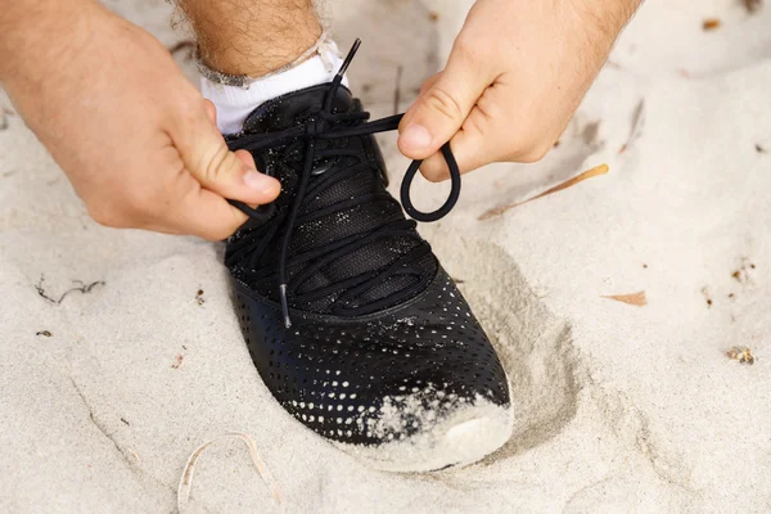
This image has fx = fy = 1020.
At its longest, the small stick on sand at (x=549, y=192) measures roughly 0.072 m.
Edge to edge, the black sneaker at (x=360, y=297) spans 0.090 m.
Of the two, the small stick on sand at (x=549, y=192) and the black sneaker at (x=360, y=297), the farther is the small stick on sand.
The white ankle sock at (x=267, y=88) is at a depth of 0.464 m.
In the real scene, the black sneaker at (x=360, y=297) and the small stick on sand at (x=549, y=192) are separated by 0.134 m, point to point.
